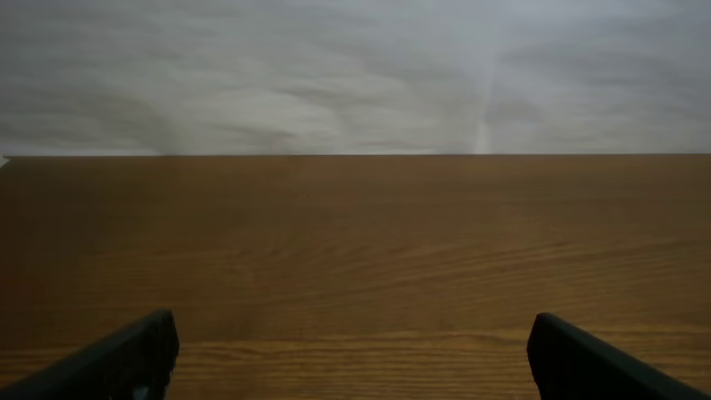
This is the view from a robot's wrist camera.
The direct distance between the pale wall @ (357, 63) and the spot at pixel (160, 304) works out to 43.2 cm.
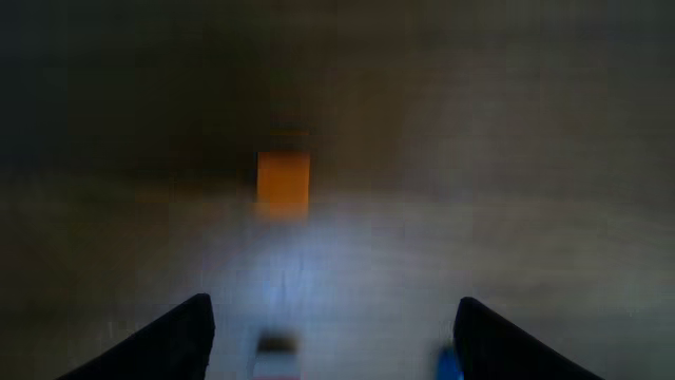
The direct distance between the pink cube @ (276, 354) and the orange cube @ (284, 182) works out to 10.9 cm.
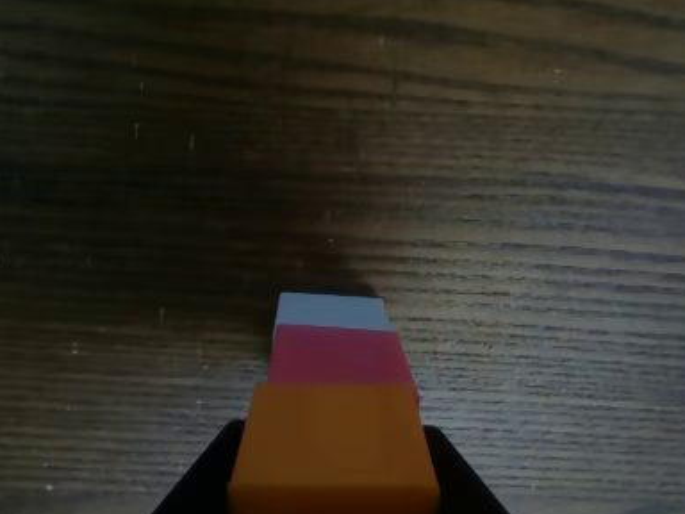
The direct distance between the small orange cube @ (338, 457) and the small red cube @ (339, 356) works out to 3.4 cm.
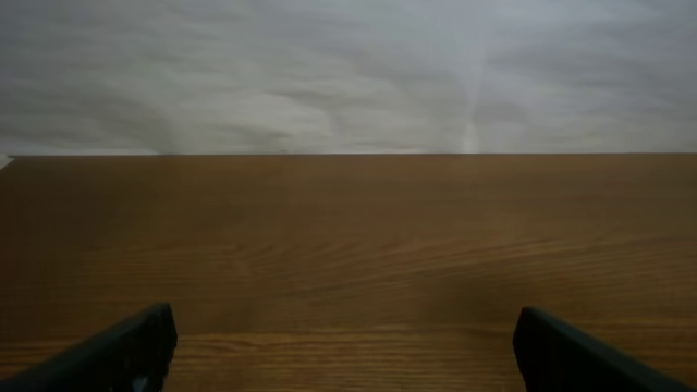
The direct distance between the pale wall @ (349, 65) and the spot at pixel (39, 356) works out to 51.7 cm.
